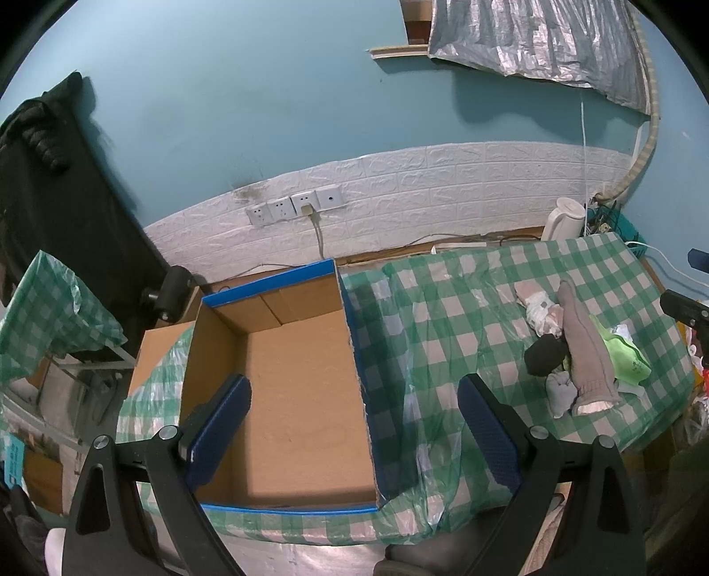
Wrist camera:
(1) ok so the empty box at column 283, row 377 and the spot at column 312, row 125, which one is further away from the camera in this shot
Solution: spot at column 312, row 125
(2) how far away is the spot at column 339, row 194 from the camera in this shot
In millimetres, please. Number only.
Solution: 830
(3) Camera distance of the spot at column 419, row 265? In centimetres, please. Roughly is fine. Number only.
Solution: 45
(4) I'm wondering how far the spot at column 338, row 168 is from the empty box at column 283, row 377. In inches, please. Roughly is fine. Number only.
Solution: 25
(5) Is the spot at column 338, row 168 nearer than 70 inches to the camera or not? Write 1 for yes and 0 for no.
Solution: 1
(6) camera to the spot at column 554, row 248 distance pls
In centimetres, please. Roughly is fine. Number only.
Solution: 42
